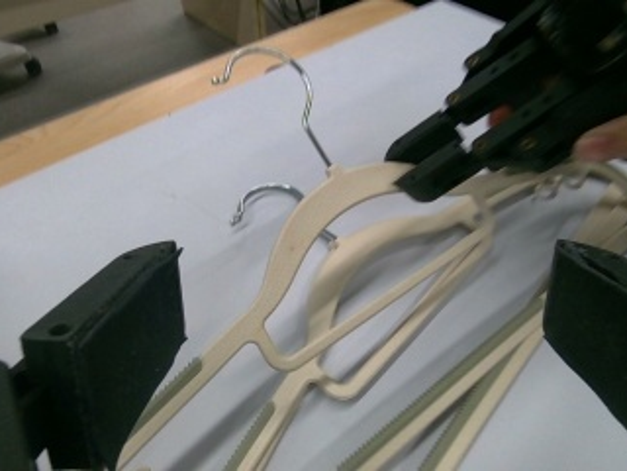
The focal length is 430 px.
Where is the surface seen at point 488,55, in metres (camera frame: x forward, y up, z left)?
(0.216, 0.092, -0.090)

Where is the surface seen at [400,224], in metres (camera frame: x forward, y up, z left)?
(0.295, 0.008, -0.061)

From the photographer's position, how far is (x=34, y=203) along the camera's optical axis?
0.316 m

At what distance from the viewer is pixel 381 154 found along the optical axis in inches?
13.78

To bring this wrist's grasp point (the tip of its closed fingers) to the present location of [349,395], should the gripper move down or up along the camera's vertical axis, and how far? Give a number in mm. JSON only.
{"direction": "down", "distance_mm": 76}

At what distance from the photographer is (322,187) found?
0.209 m

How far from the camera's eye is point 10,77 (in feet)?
5.157

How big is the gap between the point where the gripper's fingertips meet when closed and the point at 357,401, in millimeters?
134

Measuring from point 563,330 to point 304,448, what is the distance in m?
0.155

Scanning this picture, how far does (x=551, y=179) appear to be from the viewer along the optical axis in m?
0.327

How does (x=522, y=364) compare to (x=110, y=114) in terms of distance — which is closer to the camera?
(x=522, y=364)

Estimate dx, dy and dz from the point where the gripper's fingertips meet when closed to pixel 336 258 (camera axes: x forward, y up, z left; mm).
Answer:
(166, -7, -3)

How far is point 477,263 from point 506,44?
133mm

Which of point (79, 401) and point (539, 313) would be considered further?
point (539, 313)

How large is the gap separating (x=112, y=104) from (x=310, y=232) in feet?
1.088

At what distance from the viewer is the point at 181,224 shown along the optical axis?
302mm

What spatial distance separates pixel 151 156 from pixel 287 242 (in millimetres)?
204

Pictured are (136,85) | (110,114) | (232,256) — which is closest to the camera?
(232,256)

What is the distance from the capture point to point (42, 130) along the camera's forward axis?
1.333 feet

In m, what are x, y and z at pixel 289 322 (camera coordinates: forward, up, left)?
(0.251, -0.051, 0.014)

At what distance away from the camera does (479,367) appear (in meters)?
0.230

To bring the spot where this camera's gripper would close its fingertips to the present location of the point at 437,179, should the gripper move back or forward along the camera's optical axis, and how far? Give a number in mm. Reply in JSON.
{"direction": "forward", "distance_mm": 102}

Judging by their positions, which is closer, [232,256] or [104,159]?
[232,256]

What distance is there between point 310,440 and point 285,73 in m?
0.347

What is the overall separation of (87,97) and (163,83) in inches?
49.20

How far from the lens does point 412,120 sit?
37.8 centimetres

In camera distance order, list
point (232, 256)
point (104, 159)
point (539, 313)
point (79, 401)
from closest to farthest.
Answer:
point (79, 401) < point (539, 313) < point (232, 256) < point (104, 159)
